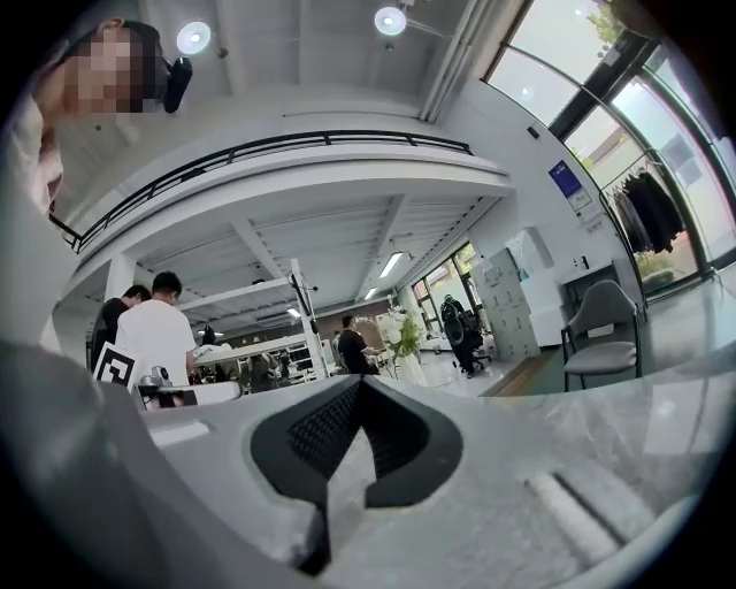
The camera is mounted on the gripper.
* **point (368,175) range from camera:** 1.46 m
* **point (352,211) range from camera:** 2.20 m
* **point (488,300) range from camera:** 2.65 m
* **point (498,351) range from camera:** 2.55 m
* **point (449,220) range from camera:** 3.09 m
